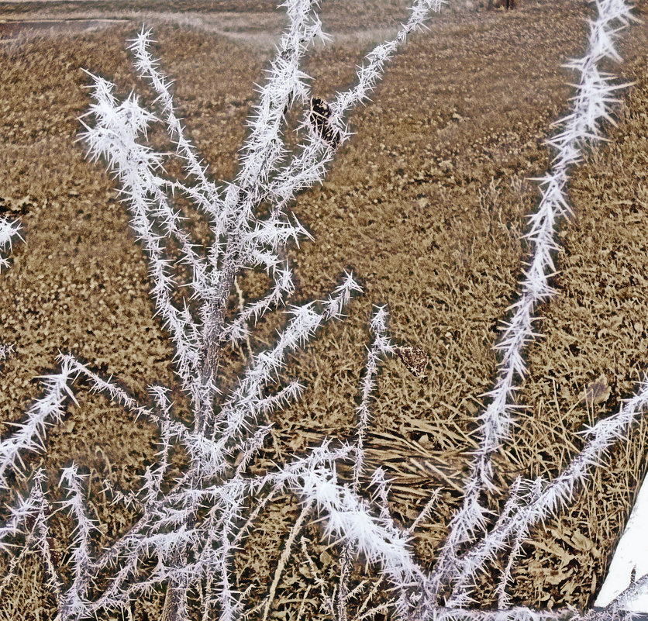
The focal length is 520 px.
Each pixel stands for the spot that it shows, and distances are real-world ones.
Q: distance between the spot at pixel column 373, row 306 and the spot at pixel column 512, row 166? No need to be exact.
~0.07 meters

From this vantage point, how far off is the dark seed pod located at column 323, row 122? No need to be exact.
Depth: 0.20 meters.

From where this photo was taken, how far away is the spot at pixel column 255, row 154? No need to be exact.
0.19 meters from the camera.

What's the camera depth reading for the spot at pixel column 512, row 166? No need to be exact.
It's roughly 0.19 meters from the lens.

